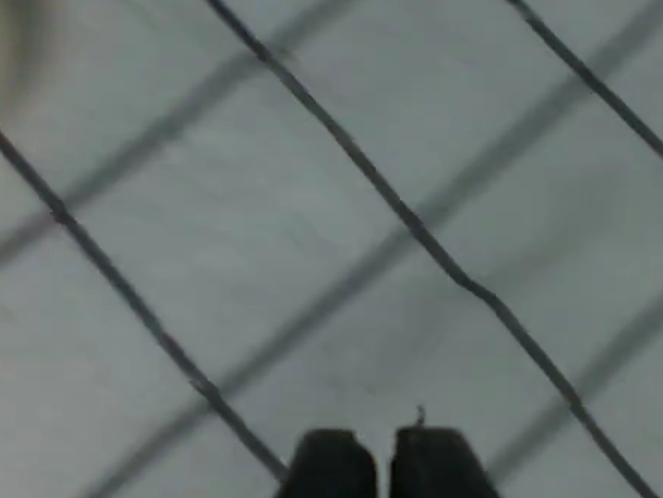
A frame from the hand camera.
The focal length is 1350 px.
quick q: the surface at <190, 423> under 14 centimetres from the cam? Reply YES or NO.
NO
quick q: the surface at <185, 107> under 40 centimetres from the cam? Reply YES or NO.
YES
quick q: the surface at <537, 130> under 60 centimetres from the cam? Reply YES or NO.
YES
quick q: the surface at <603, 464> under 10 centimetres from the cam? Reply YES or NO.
NO
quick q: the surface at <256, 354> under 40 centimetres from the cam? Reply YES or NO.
YES
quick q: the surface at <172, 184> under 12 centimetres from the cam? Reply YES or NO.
NO
